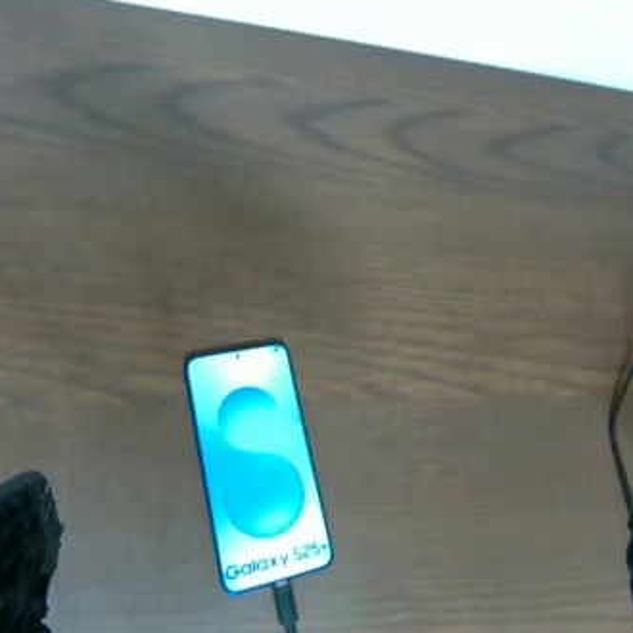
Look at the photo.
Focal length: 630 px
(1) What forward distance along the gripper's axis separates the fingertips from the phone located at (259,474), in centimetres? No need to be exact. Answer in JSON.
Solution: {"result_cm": 26}
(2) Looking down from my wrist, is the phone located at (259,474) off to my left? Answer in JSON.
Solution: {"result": true}
